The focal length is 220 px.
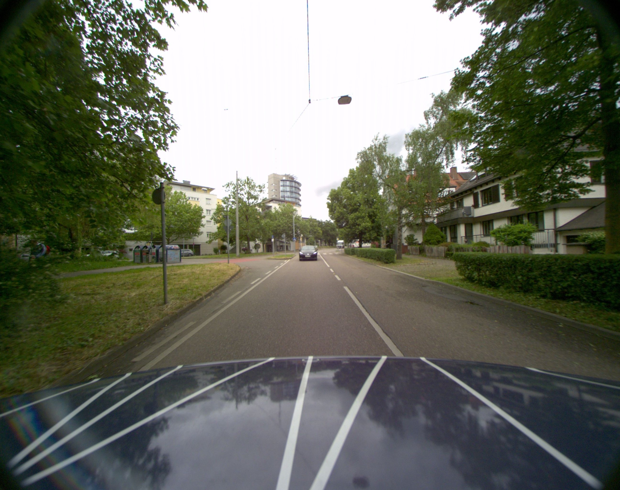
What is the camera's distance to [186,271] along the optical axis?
13496 millimetres

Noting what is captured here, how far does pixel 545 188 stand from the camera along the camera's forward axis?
5.72m

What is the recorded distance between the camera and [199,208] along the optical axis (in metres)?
44.0

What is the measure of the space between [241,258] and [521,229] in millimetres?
27586

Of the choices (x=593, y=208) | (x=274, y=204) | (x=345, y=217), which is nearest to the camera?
(x=593, y=208)

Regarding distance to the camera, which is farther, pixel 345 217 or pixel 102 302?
pixel 345 217

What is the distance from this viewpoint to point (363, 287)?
27.8 ft

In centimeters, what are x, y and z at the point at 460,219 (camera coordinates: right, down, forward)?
(1441, -267, 2096)

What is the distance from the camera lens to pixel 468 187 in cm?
2295

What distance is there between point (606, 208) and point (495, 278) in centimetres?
251

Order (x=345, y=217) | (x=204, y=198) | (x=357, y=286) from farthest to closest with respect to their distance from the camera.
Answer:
(x=204, y=198) > (x=345, y=217) > (x=357, y=286)

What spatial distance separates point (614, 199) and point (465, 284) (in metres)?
3.94

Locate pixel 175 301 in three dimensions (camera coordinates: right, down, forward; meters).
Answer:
(-3.88, 1.55, 6.21)

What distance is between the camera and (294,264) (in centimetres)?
1919

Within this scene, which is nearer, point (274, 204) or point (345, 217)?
point (345, 217)

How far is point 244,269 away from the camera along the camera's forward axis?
15660mm

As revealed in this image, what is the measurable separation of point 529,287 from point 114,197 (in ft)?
36.8

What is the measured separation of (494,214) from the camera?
60.6 feet

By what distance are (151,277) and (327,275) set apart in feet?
29.5

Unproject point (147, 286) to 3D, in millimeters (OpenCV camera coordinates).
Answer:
(-6167, 1490, 8200)

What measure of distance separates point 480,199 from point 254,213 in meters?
26.1

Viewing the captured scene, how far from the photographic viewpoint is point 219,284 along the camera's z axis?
29.2 ft

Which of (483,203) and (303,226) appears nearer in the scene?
(483,203)
